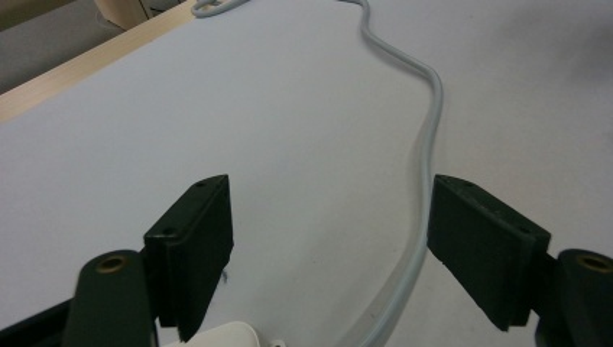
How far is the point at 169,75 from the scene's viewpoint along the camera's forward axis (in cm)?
33.2

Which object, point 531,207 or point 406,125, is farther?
point 406,125

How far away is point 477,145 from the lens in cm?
25.0

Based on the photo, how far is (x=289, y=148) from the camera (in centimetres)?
26.0

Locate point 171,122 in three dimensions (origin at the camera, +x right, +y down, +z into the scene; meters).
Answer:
(-0.125, -0.048, 0.288)

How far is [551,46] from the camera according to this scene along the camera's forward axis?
0.323 meters

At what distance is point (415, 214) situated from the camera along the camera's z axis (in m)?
0.216

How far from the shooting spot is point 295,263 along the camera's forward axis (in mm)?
201

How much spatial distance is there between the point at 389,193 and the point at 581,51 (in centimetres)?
27.3

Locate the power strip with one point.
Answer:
(220, 337)

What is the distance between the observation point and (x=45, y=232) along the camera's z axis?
22.6 cm

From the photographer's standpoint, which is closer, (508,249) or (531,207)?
(508,249)

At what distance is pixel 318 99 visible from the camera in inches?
11.58

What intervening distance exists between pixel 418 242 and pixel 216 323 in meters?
0.134

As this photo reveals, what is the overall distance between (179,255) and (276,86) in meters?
0.264

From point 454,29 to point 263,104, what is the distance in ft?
0.782

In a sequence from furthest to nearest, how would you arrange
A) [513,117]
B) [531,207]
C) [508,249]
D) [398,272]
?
1. [513,117]
2. [531,207]
3. [398,272]
4. [508,249]

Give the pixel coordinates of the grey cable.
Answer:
(433, 117)

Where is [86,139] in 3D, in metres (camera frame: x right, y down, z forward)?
(-0.199, -0.031, 0.281)
